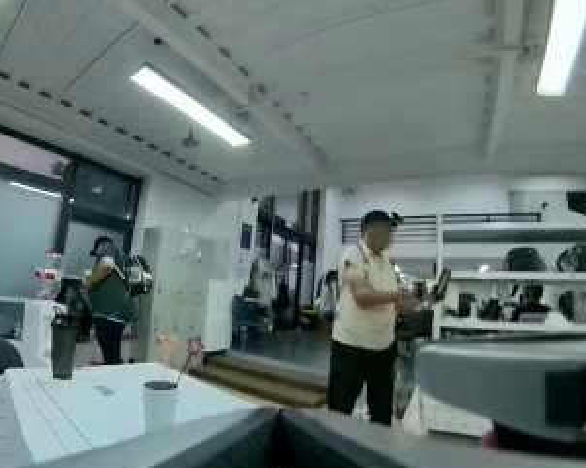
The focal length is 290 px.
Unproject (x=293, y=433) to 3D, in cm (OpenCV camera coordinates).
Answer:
(0.1, 6.9, 8.8)

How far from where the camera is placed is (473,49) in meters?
1.70

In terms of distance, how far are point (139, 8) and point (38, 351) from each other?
269.8cm

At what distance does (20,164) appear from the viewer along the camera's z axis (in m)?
2.38

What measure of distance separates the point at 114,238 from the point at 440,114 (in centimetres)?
391.0

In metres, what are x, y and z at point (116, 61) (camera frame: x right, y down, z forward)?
(-1.415, -1.458, 2.027)

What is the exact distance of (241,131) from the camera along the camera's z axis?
2.55 m

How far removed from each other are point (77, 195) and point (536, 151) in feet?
16.98

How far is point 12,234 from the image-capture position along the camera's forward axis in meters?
2.29

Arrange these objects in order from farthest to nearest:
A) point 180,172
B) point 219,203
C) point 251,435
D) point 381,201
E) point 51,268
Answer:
point 381,201, point 219,203, point 180,172, point 51,268, point 251,435

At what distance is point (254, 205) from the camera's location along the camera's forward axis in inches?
201.84

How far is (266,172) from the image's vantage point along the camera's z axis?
164.14 inches

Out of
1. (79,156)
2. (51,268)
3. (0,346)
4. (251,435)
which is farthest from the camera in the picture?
(79,156)

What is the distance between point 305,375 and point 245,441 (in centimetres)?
337.4

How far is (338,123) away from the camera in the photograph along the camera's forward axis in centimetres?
292.5

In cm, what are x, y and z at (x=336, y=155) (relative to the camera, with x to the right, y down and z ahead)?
(53.8, -96.7, 356.3)

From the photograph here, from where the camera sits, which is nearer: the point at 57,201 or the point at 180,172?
the point at 57,201

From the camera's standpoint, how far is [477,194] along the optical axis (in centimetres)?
496.0

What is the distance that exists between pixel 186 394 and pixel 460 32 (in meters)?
2.51

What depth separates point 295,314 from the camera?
17.349 feet

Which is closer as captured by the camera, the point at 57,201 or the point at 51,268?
the point at 51,268

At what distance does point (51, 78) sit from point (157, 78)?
1380mm

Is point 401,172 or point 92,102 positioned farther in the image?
point 401,172
